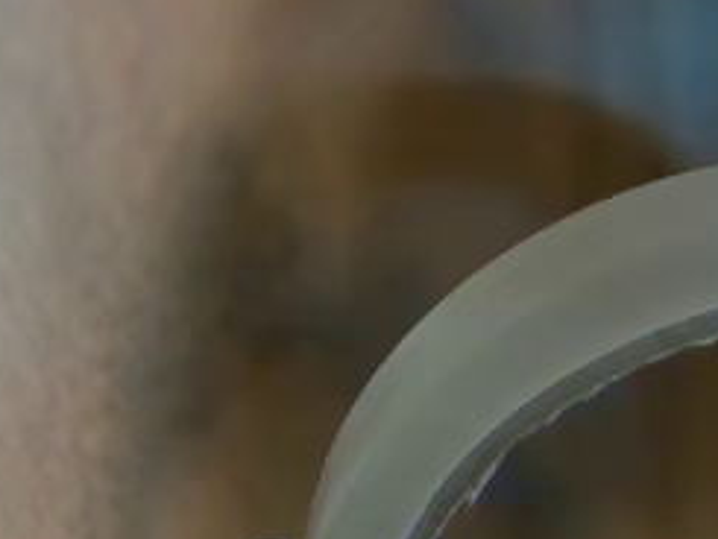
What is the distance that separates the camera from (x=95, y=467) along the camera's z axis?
105 millimetres

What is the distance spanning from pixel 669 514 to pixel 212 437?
60 mm

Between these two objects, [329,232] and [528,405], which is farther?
[329,232]

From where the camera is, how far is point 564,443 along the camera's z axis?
4.57 inches

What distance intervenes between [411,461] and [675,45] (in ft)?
0.18

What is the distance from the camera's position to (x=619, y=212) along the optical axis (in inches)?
3.96

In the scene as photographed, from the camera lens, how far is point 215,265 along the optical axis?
0.327ft

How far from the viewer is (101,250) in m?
0.10

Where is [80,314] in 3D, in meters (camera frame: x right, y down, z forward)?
(-0.029, 0.005, 0.099)

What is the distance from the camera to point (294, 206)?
9.9cm

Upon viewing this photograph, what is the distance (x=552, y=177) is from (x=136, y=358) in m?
0.05

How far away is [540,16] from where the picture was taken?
0.10m

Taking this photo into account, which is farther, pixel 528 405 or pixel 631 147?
pixel 631 147

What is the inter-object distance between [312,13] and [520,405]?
0.04 meters

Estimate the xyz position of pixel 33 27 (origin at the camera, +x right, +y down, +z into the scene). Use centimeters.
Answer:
(-3.0, -2.3, 8.8)

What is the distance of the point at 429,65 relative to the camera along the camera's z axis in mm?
97

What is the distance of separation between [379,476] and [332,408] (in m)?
0.03

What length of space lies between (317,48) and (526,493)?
0.196 ft

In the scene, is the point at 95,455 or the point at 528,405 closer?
the point at 528,405

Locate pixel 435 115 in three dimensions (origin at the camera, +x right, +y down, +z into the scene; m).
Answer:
(0.008, -0.016, 0.099)

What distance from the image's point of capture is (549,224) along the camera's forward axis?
106 millimetres
